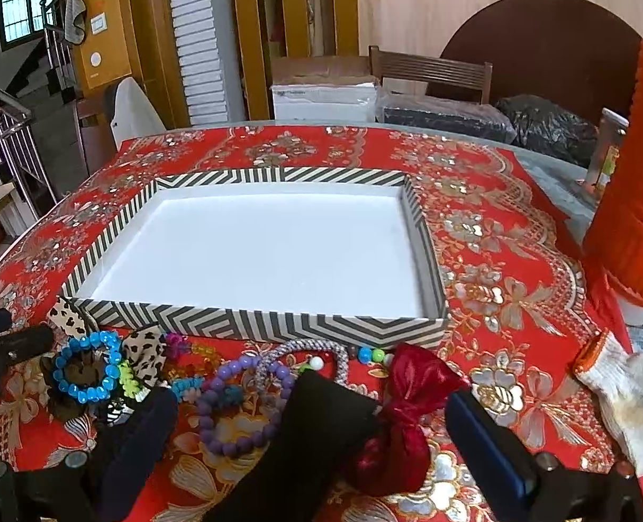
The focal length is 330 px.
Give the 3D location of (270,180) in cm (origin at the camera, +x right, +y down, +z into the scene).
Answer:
(-6.2, -10.0, 38.9)

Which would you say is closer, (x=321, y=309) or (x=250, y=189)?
(x=321, y=309)

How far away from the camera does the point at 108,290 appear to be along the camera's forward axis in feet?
0.910

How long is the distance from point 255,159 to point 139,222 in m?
0.224

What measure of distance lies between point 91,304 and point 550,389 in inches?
14.73

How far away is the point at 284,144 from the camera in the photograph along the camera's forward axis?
1.838ft

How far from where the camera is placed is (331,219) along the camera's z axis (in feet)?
1.154

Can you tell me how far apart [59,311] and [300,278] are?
0.219 m

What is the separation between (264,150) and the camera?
0.537m

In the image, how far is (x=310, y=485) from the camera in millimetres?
129

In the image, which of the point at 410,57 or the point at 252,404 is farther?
the point at 410,57

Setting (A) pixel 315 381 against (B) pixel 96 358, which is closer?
(A) pixel 315 381

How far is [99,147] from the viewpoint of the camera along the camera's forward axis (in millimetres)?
1120

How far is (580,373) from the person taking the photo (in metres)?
0.183

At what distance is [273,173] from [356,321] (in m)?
0.246

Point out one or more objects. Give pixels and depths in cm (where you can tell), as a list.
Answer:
- red satin pouch (403, 412): 15.6 cm
- black velvet cushion (292, 476): 13.3 cm
- leopard-print bow (144, 351): 18.6 cm
- shallow striped box (271, 325): 21.1 cm
- white glove (636, 402)
- purple bead bracelet (239, 412)

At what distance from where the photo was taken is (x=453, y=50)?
0.918 metres

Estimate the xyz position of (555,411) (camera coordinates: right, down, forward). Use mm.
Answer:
(174, 103, 172)
